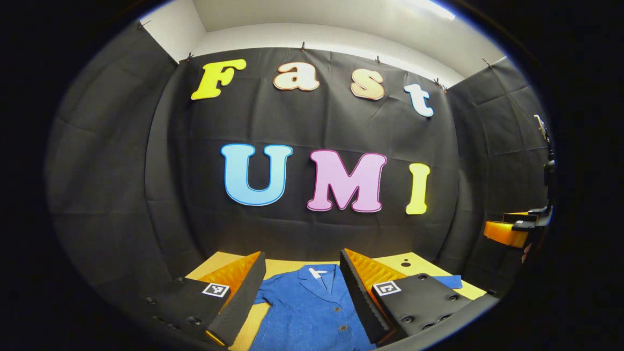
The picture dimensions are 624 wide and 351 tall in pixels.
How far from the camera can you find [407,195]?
79.3cm

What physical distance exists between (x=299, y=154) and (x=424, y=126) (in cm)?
77.7

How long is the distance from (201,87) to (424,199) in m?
1.460

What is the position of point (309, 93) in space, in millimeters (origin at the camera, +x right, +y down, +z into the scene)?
(-9, -480, 792)

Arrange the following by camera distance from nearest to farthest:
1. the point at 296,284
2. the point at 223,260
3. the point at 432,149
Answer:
the point at 296,284 → the point at 223,260 → the point at 432,149

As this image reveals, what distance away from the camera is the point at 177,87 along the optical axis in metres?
0.652

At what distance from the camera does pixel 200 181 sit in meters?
0.724

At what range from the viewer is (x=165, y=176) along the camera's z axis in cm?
66.9

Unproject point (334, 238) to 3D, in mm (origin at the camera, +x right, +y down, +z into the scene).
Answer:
(115, 350, 783)

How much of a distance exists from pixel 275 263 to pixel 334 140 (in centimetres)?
73.8

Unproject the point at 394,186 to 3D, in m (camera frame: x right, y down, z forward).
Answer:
(0.414, 0.058, 0.789)

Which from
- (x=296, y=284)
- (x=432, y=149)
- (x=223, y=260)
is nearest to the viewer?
(x=296, y=284)

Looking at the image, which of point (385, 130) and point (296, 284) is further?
point (385, 130)

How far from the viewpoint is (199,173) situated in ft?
2.369

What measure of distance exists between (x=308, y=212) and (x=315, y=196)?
0.292 ft

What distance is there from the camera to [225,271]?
0.303 feet

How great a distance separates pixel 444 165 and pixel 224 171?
4.056 feet

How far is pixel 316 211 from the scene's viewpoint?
30.46 inches

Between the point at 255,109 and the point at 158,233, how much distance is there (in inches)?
36.44

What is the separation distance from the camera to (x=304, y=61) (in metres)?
0.810

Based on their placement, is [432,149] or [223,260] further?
[432,149]

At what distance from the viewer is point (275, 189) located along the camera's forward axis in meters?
0.751
